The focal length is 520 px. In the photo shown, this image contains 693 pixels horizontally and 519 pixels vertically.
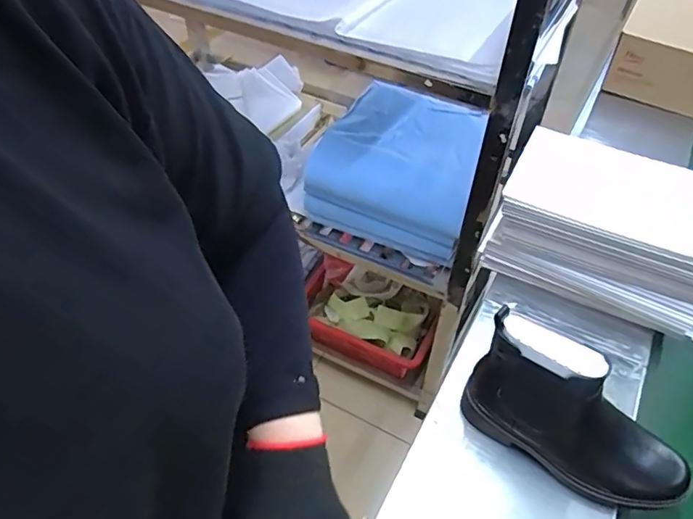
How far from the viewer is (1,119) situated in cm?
19.6

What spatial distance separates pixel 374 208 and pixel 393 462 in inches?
28.45

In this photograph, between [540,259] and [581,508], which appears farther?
[540,259]

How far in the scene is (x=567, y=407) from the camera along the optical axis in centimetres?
52.5

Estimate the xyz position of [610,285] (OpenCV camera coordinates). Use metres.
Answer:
(0.369, 0.036, 0.706)

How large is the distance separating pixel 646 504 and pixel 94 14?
644 millimetres

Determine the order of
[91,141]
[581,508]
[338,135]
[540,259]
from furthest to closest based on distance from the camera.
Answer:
1. [338,135]
2. [540,259]
3. [581,508]
4. [91,141]

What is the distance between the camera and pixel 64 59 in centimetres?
21.4

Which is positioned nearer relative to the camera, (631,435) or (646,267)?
(631,435)

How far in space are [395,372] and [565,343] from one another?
2.917 feet

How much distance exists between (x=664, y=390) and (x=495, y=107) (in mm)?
456

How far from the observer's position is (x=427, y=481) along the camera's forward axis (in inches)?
23.01

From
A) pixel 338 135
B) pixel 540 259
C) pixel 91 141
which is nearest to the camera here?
pixel 91 141

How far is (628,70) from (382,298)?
78.7 cm

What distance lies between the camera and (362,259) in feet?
3.671

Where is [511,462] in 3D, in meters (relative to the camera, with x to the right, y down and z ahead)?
(0.191, 0.234, 0.591)

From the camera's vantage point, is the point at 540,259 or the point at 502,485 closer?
the point at 502,485

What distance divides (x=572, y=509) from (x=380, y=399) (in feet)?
3.026

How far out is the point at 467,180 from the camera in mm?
987

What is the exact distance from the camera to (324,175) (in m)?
1.078

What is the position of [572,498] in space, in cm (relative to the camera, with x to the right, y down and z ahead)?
(25.0, 26.4, 56.2)

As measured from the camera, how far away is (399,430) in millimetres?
1406

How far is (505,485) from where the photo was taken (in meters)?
0.575
